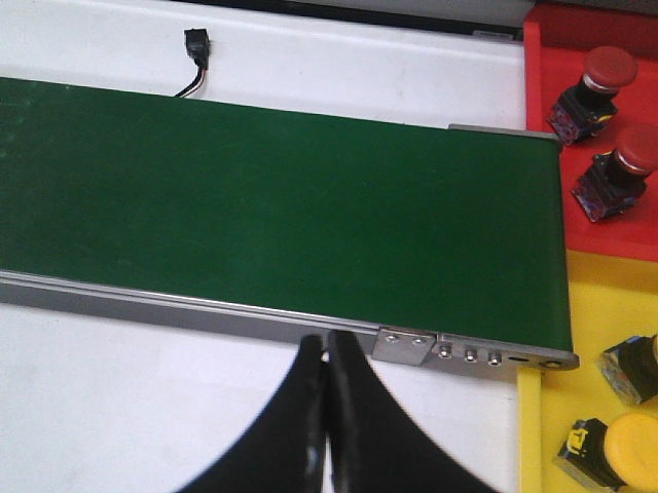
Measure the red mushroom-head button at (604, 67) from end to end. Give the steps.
Actual size ≈ 3.6 cm
Opposite edges: (585, 67), (636, 67)
Size in pixels = 636 − 585 = 51 px
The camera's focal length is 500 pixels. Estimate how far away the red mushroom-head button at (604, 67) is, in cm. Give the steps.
Depth = focal length × actual size ÷ size in pixels = 500 × 3.6 ÷ 51 = 35.3 cm
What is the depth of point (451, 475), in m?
0.063
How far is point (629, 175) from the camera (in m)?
0.349
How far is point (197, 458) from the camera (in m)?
0.325
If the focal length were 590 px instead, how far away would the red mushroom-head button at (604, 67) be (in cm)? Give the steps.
Depth = focal length × actual size ÷ size in pixels = 590 × 3.6 ÷ 51 = 41.6 cm
